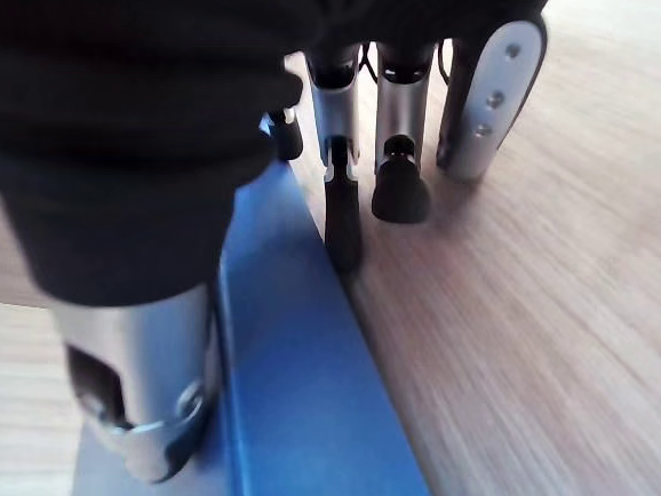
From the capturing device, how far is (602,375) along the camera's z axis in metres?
0.097

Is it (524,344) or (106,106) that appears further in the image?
(524,344)

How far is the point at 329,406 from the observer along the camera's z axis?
9.2cm

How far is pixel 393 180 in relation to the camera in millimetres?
144

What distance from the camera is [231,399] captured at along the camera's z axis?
0.085 meters

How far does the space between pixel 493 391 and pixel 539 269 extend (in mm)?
45

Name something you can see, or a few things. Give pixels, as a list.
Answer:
- blue folder (307, 388)

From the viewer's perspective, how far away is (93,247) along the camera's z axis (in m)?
0.054

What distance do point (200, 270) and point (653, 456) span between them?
0.110m

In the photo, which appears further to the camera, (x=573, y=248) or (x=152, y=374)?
(x=573, y=248)

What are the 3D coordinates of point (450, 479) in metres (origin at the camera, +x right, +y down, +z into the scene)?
(0.030, 0.059, 0.092)

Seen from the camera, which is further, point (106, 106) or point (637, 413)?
point (637, 413)

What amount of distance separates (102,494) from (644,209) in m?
0.199

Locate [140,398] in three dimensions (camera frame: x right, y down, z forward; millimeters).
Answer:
(-38, 30, 72)

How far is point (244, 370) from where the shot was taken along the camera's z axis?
9.1 cm

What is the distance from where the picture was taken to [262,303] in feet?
0.359

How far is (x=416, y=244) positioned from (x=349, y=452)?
0.080 metres

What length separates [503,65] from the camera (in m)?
0.105
